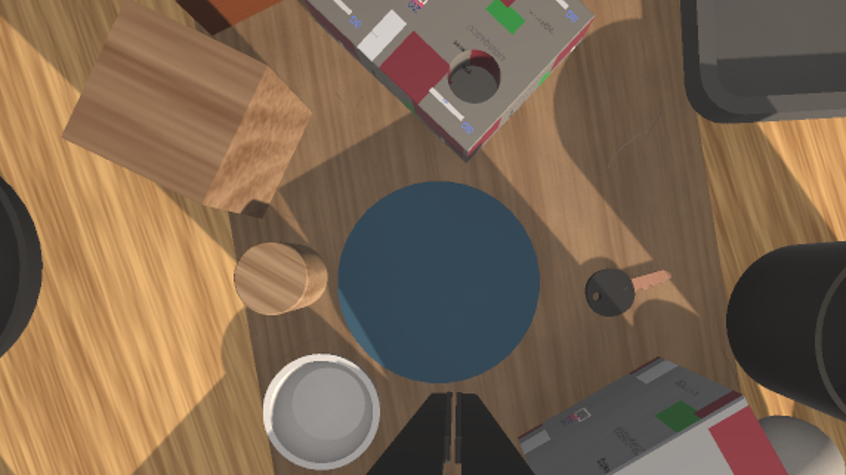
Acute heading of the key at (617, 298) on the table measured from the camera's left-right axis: 36°
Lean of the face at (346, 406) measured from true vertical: 90°
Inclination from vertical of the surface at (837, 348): 90°
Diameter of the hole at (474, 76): 2.2 cm
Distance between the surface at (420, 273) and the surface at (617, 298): 9.2 cm
